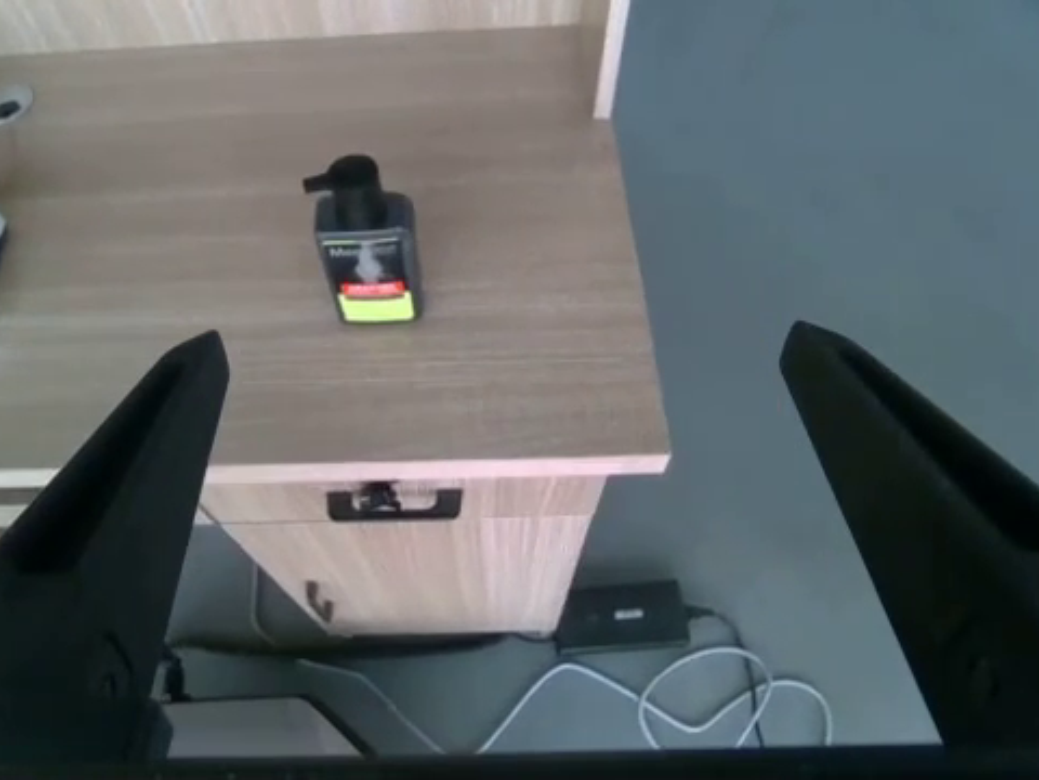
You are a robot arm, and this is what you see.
will need to grip the bottle @ [364, 215], how wide is it
(A) 0.06 m
(B) 0.04 m
(A)
Find the depth of the bottle @ [364, 215].
(A) 0.83 m
(B) 0.43 m
(B)
